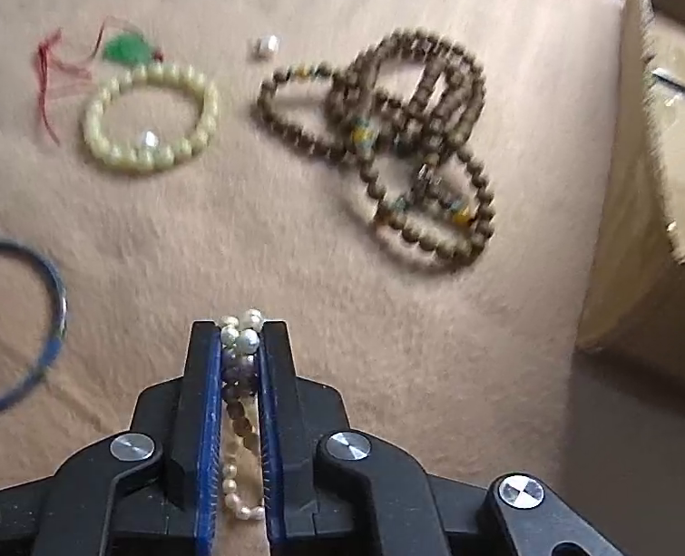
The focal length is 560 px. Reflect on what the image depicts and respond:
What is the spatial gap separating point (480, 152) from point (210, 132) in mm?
109

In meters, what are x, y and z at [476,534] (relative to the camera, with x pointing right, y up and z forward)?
(0.020, -0.037, 0.073)

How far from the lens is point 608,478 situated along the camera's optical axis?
15.8 centimetres

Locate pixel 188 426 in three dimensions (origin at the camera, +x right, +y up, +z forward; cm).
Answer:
(-2.4, -2.4, 8.5)

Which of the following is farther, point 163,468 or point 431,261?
point 431,261

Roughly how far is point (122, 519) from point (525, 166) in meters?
0.196

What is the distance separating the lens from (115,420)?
15.7 centimetres

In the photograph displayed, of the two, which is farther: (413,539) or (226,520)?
(226,520)

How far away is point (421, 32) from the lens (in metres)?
0.235

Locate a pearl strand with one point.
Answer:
(246, 372)

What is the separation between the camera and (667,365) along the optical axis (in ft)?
0.504

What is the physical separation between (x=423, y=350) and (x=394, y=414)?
0.074 ft

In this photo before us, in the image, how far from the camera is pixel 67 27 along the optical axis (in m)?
0.242

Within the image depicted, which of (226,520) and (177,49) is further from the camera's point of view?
(177,49)

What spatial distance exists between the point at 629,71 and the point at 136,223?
0.218 m

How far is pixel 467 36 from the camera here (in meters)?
0.256

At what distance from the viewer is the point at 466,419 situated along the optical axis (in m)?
0.166

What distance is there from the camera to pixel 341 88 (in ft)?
0.725
